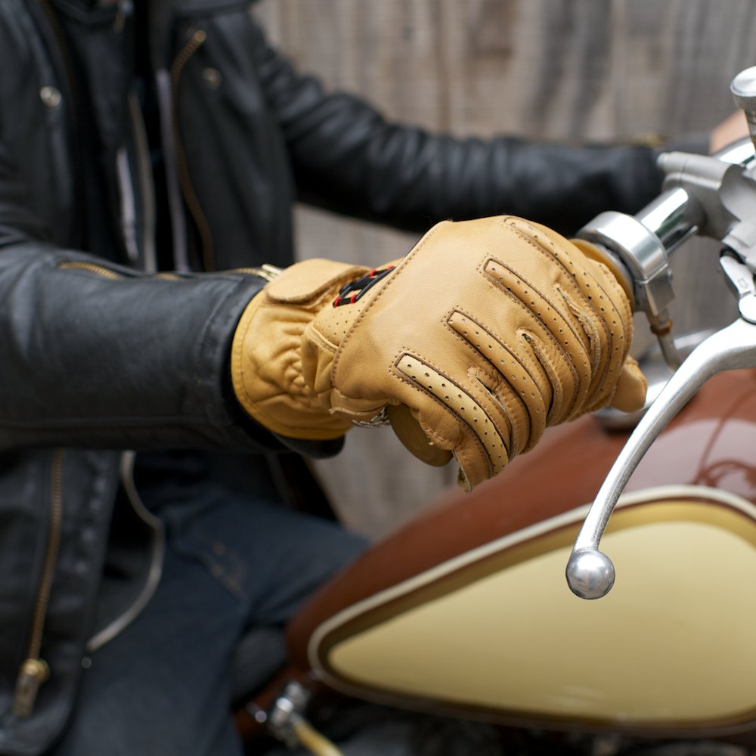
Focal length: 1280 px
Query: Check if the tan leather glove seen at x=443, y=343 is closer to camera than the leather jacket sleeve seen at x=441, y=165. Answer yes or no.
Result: yes
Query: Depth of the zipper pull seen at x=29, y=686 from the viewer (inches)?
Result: approximately 29.8 in
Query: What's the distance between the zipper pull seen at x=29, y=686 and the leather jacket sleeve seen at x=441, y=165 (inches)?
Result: approximately 19.4 in
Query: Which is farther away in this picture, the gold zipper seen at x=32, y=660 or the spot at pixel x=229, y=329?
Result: the gold zipper seen at x=32, y=660
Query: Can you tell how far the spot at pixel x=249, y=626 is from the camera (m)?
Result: approximately 0.849 m
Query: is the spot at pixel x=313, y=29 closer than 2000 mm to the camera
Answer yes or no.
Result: yes
